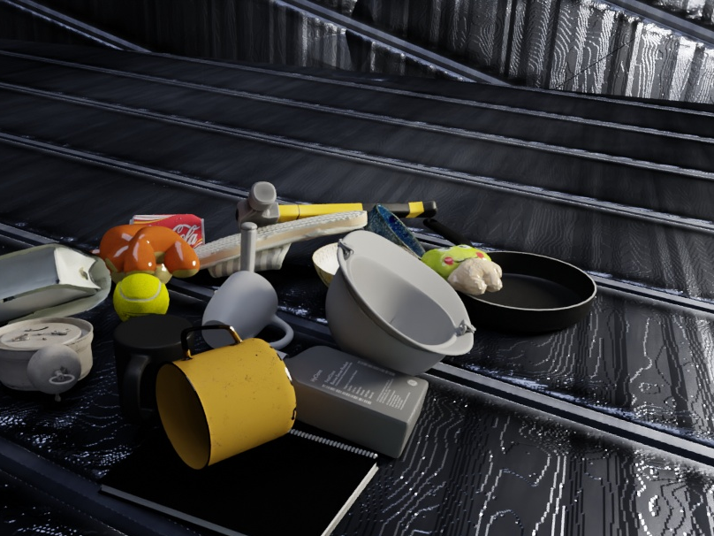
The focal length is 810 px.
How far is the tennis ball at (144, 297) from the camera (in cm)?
99.1
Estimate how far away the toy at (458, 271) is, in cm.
105.3
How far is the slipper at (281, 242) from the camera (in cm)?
115.4
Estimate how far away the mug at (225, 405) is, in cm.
73.0
